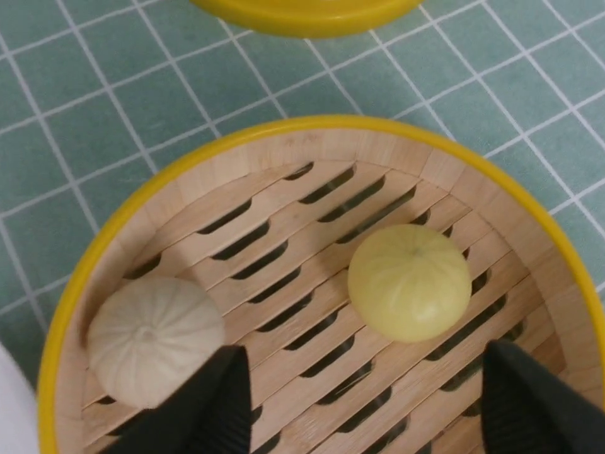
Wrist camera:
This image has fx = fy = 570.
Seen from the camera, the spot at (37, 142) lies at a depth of 13.5 inches.
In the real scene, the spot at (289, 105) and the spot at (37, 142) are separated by 5.8 inches, point to point.
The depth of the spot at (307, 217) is 11.3 inches.
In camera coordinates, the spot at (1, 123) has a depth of 13.7 inches.
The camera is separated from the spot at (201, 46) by 14.8 inches.
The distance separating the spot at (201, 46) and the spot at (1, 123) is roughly 5.0 inches.
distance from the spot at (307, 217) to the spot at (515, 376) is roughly 7.8 inches
